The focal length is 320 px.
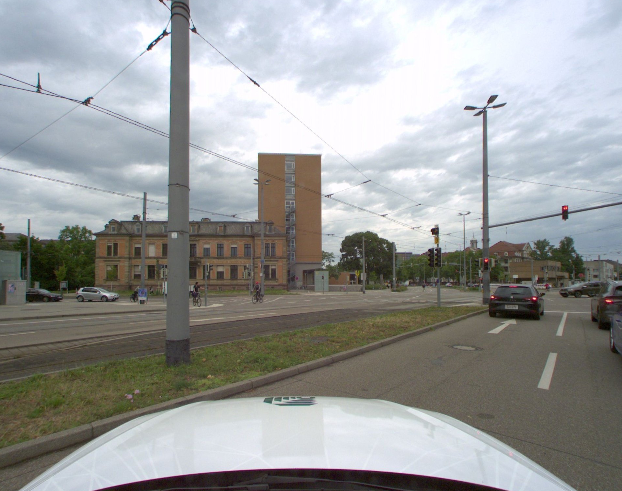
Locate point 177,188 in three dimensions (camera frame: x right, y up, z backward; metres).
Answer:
(-2.29, 0.95, -5.34)

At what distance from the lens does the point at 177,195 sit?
5291 mm

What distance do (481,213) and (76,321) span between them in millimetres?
24536

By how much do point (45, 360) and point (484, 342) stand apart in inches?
380

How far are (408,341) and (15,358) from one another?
8663 mm

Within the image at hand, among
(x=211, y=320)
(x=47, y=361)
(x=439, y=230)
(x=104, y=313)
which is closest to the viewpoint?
(x=47, y=361)

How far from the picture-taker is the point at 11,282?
71.0ft

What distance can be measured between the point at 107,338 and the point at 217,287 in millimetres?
52573

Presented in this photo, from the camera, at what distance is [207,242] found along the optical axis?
5966cm

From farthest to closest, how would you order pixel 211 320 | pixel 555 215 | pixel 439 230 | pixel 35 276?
pixel 35 276 > pixel 555 215 > pixel 439 230 > pixel 211 320

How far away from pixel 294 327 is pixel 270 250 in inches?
1989

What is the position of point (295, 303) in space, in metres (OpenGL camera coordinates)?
(-1.33, -4.57, -24.66)

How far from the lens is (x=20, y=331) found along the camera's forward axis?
9585mm

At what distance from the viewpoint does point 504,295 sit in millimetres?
13621

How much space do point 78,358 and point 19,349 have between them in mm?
2088

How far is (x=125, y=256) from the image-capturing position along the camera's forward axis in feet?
185

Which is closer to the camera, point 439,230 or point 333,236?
point 439,230

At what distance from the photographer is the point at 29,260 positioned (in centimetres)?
5158

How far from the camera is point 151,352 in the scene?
5.98 m

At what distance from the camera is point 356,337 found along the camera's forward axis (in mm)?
7740

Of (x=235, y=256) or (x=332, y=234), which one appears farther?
(x=235, y=256)

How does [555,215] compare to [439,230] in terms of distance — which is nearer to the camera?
[439,230]

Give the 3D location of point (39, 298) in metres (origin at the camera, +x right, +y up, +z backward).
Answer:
(-28.08, -5.33, -30.08)
